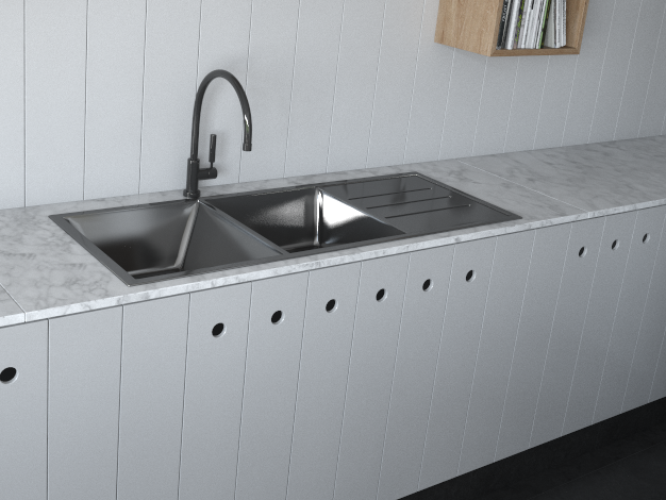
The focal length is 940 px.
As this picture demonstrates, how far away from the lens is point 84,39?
7.31 ft

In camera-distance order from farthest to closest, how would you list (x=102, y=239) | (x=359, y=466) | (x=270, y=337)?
(x=359, y=466)
(x=102, y=239)
(x=270, y=337)

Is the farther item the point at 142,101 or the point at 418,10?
the point at 418,10

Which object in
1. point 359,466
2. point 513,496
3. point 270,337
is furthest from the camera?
point 513,496

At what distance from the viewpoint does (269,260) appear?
212 cm

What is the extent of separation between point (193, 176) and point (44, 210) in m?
0.39

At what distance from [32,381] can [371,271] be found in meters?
0.83

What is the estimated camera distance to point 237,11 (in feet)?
8.03

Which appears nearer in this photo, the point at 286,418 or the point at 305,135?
the point at 286,418

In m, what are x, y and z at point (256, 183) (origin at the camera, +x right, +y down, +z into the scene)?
(-0.22, -0.19, 2.66)

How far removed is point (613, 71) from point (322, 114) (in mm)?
1331

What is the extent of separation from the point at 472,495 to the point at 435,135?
3.69 feet

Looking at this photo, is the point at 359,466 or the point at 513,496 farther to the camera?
the point at 513,496

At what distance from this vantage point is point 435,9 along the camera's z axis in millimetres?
2855

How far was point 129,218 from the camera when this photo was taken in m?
2.34

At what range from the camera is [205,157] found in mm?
2550

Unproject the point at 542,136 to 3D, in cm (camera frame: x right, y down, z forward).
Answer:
(75, -41, 336)

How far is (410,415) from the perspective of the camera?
2.55m

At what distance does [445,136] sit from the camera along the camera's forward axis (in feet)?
10.1

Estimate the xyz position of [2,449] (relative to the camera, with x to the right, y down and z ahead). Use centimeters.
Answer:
(-64, 39, 183)

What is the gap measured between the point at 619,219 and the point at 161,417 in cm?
152

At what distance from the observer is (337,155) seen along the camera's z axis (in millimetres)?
2826

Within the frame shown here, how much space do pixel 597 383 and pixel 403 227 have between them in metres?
1.04
